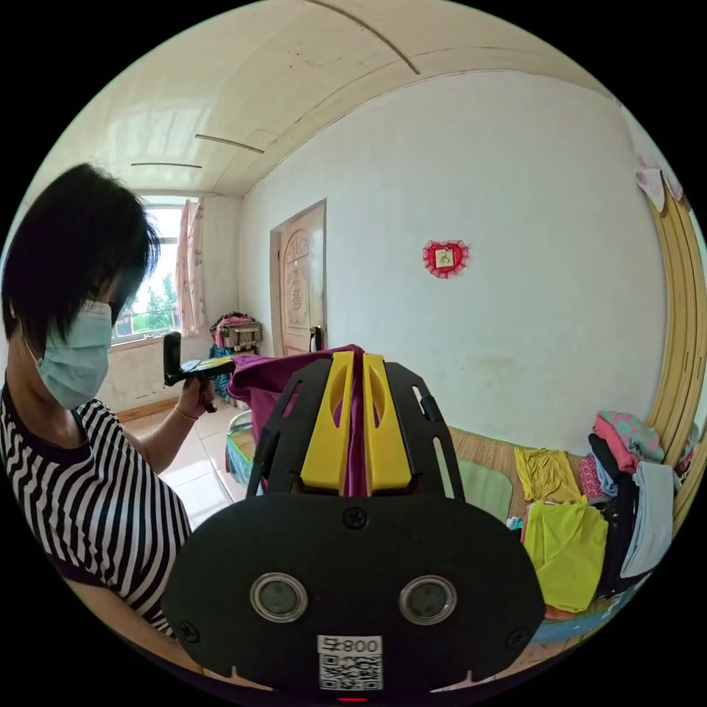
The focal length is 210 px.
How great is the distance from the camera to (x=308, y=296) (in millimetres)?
2036

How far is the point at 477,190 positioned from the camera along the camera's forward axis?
0.886 m

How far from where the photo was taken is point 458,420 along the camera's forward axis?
127.7cm

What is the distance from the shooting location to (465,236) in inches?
40.70

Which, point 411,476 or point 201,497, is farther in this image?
point 201,497

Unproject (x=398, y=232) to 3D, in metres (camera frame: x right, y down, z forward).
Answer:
(0.291, -0.907, 1.303)

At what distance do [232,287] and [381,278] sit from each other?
264.3 centimetres

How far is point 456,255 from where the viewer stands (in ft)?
3.620

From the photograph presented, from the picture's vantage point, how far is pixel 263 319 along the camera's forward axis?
2579 millimetres

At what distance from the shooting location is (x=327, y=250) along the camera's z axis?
1747mm

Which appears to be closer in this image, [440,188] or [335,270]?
[440,188]

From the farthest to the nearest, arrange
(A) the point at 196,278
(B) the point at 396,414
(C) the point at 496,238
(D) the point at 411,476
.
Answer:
(A) the point at 196,278, (C) the point at 496,238, (B) the point at 396,414, (D) the point at 411,476

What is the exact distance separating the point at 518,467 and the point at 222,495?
2236mm

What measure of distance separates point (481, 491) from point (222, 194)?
14.675 ft

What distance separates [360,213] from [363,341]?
1.061 metres

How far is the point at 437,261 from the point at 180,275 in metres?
3.176

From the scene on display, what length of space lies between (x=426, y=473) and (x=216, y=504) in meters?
2.089

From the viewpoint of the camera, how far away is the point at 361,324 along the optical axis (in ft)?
5.433

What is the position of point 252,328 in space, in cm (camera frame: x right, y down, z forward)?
(-137.7, -41.5, 251.9)

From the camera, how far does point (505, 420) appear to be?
1070mm

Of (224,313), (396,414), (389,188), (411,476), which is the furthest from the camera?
(224,313)

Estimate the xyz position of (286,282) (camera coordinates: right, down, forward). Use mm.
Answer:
(-848, -917, 2287)
